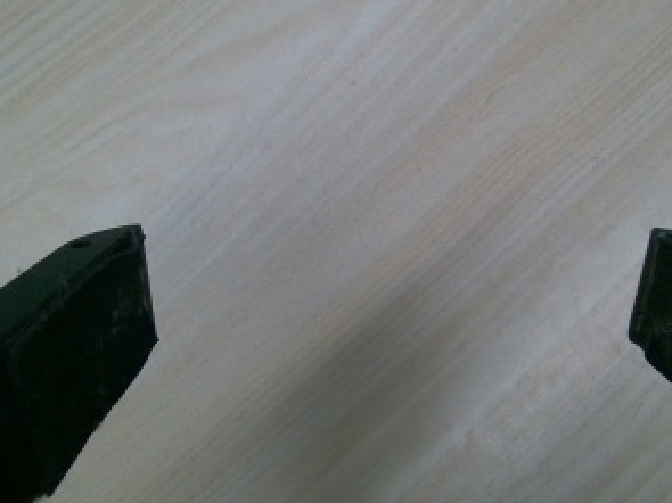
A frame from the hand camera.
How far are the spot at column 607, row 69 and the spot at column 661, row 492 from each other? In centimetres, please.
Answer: 13.9cm
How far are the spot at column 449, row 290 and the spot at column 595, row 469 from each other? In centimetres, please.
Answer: 7.0cm
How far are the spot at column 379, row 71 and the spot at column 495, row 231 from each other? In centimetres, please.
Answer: 6.8cm
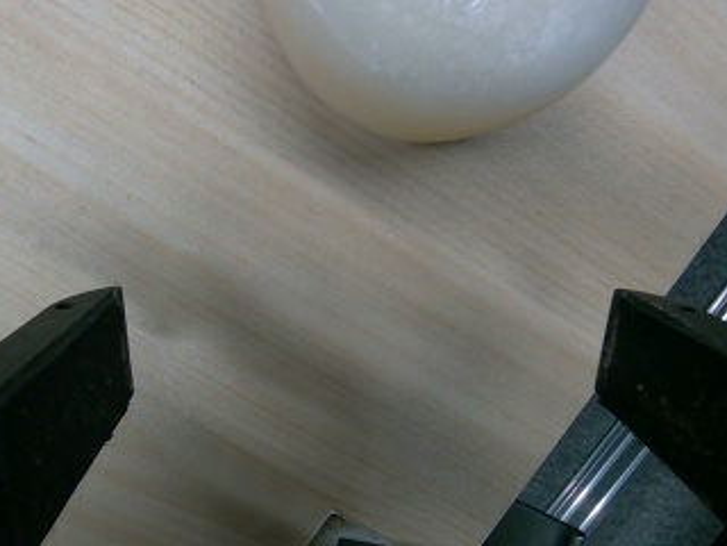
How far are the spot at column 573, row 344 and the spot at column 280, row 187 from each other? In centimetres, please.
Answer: 8.4cm
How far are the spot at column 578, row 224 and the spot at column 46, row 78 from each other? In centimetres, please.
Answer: 12.5cm
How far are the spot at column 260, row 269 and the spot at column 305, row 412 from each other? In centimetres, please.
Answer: 3.9cm
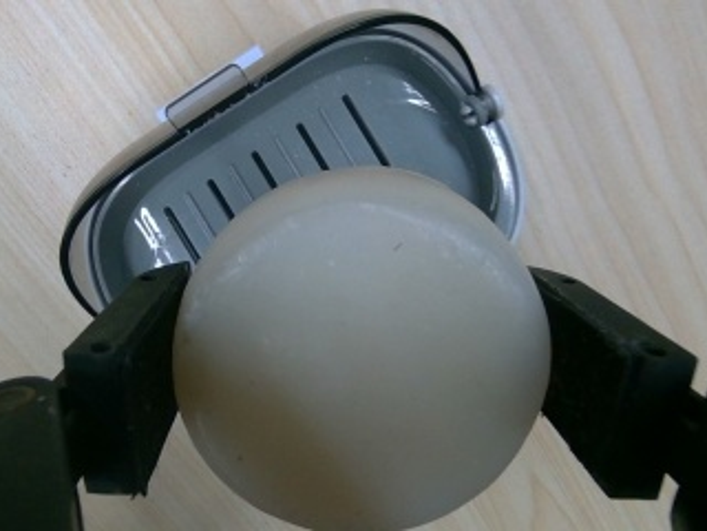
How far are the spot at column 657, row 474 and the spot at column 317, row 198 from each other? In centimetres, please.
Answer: 6.5cm
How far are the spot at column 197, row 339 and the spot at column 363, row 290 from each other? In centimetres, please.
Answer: 2.8cm
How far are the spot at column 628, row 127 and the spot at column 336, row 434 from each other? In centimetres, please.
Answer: 17.8cm
